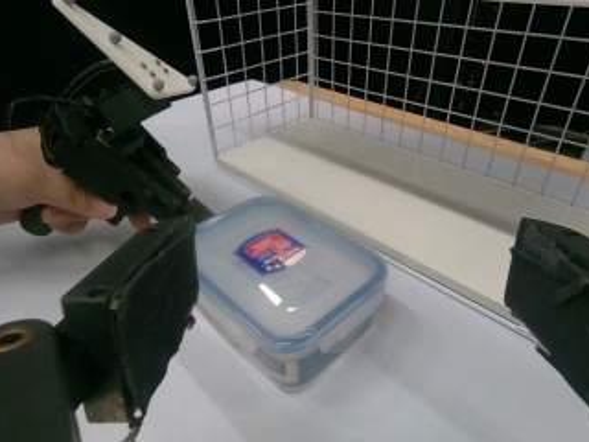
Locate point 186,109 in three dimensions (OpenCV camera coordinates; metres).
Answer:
(-0.162, -0.169, 0.612)

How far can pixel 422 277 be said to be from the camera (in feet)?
0.960

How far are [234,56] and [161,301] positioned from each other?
0.725 meters

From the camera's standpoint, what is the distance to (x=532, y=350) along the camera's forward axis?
0.787 ft

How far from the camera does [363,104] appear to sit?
559mm

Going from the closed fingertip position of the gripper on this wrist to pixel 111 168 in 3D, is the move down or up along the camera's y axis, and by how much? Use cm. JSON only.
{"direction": "up", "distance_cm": 3.9}

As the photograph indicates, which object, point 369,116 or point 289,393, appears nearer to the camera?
point 289,393

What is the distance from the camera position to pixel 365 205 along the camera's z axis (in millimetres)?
354

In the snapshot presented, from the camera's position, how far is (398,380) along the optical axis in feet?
0.750

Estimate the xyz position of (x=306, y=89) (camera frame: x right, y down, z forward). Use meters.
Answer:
(0.020, -0.211, 0.642)

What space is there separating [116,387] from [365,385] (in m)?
0.188

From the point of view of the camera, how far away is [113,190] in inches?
10.16

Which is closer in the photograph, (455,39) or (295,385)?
(295,385)

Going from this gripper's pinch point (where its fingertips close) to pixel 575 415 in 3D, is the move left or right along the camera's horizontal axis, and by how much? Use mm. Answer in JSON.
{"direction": "right", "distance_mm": 136}

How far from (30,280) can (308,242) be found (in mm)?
220

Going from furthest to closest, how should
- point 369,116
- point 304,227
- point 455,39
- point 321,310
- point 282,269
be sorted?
point 369,116, point 455,39, point 304,227, point 282,269, point 321,310

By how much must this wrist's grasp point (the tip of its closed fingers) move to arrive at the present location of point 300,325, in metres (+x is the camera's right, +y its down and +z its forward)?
(-0.010, 0.046, 0.089)

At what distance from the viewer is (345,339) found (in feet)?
0.760

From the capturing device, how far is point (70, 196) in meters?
0.268

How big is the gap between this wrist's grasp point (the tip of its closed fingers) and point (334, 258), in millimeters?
130

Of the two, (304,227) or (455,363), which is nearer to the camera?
(455,363)

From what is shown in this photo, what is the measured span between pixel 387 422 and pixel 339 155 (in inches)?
11.32

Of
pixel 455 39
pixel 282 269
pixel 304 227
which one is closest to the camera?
pixel 282 269

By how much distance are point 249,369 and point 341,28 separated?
19.08 inches

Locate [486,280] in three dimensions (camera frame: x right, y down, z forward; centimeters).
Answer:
(13.4, 4.2, 27.2)

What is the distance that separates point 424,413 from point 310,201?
202mm

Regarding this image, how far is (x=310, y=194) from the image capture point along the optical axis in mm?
373
